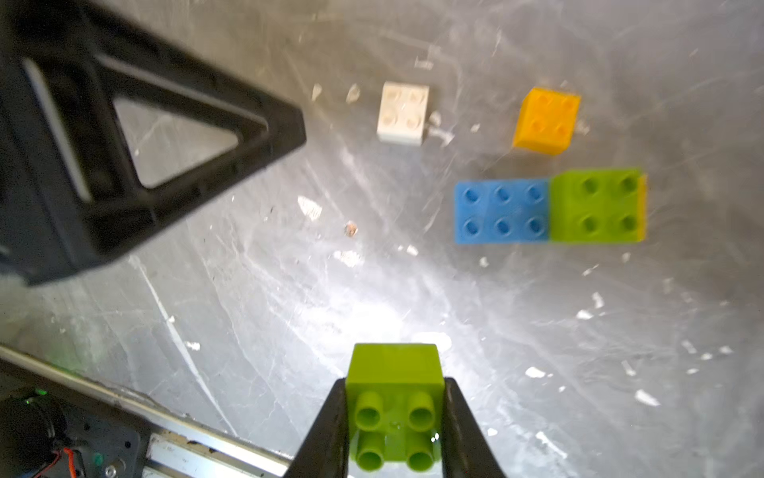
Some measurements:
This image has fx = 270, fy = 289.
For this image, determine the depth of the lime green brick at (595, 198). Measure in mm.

Roughly 125 mm from the viewpoint.

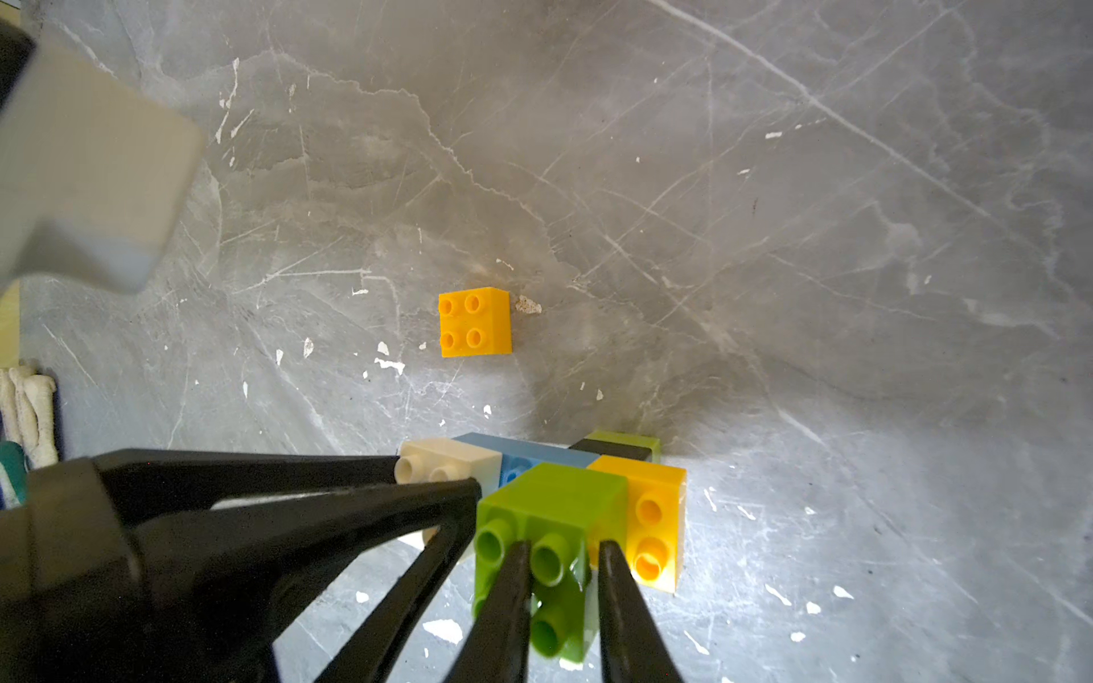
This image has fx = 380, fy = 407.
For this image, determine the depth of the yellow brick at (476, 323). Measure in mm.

Roughly 179 mm from the viewpoint.

